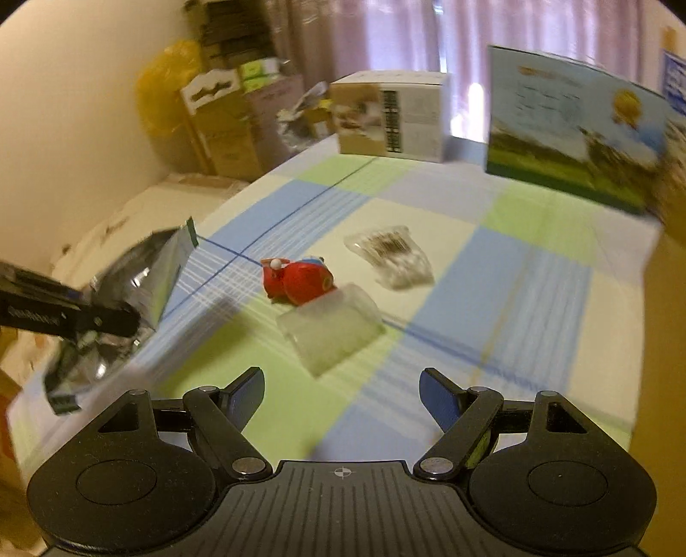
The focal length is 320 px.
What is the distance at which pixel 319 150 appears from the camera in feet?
1.80

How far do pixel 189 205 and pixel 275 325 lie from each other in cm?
105.9

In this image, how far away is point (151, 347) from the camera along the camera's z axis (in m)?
0.28

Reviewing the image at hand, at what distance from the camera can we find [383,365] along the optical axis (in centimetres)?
23.9

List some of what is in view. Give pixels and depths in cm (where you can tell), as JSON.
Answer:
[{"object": "pouch", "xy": [129, 291], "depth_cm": 19.6}, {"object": "clear plastic packet", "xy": [392, 257]}, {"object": "red toy", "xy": [300, 280], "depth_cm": 26.7}, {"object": "translucent white block", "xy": [330, 330], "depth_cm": 26.9}]

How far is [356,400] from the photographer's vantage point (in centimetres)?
22.1

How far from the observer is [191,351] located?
27.1 cm

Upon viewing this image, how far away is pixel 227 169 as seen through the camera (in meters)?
1.15

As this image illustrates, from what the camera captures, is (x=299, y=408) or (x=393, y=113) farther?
(x=393, y=113)

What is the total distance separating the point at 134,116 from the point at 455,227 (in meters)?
1.61

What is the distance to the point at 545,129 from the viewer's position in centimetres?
32.6

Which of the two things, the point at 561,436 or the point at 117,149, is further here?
the point at 117,149

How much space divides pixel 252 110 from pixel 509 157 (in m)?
0.91

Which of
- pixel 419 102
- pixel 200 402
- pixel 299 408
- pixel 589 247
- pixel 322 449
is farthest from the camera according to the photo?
pixel 419 102

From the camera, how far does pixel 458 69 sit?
3.414ft

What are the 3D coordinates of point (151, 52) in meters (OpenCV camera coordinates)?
(-0.931, -1.193, 1.008)

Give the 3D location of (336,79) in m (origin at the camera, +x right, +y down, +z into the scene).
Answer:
(-0.028, -1.116, 1.372)

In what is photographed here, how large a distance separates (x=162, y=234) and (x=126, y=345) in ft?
0.30
